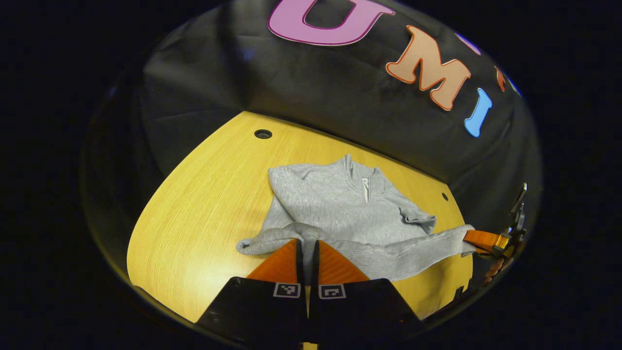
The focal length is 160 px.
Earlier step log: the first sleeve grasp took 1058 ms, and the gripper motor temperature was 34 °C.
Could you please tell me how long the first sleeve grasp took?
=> The first sleeve grasp took 1058 ms.
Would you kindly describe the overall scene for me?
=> A grey long-sleeved garment lies on a light wood-grain surface, with an orange-fingered gripper close to it in the foreground and another orange gripper at the right by a sleeve. Behind the surface is a dark backdrop with large colourful letters on it. The view is a round, wide-angle one with black around its edges.
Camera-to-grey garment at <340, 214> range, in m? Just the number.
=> 0.269
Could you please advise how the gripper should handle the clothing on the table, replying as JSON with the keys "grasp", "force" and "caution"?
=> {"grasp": "pinch a fold or edge of the fabric between the fingertips", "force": "gentle but firm enough that the cloth does not slip", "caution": "move slowly to avoid bunching or stretching the fabric"}
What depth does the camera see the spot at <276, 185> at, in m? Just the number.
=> 0.286
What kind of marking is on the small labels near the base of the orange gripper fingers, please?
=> Black-and-white square fiducial-style markers
